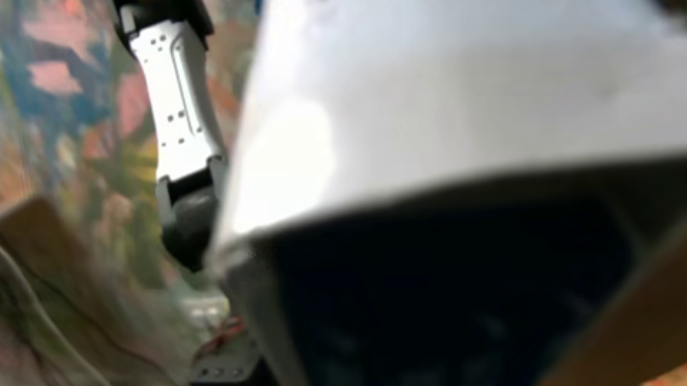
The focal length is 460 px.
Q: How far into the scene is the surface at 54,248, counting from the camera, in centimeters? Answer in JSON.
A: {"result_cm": 149.7}
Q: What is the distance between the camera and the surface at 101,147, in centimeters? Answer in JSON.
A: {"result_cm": 128.6}
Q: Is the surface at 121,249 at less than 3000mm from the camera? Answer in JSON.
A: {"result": true}
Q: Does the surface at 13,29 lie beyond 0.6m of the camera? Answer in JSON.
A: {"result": true}
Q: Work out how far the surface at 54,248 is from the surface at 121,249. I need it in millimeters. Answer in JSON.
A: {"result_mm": 201}
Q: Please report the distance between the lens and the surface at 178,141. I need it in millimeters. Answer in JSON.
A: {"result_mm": 431}
